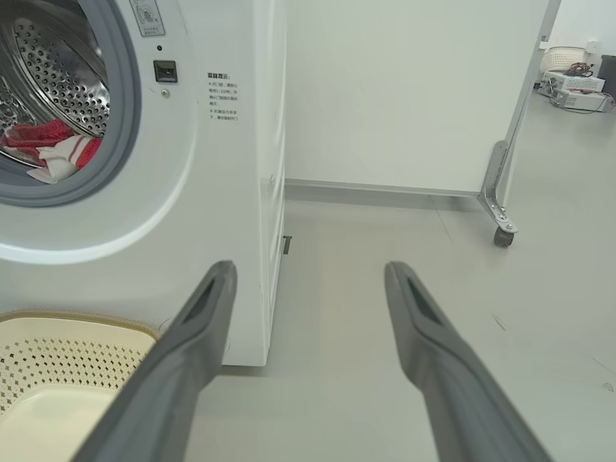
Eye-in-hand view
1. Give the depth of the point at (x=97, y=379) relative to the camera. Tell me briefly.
Looks like 53.2 cm.
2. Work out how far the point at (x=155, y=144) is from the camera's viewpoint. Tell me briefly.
The depth is 39.9 cm.
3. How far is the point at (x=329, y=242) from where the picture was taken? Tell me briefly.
It's about 93.6 cm away.
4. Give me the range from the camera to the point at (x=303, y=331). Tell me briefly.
Its depth is about 68.4 cm.
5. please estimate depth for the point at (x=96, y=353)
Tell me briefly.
Maybe 51.3 cm.
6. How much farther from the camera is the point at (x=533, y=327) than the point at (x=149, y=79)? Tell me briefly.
It's 37.1 cm deeper.
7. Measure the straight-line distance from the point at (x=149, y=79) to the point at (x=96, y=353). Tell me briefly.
Approximately 37.9 cm.
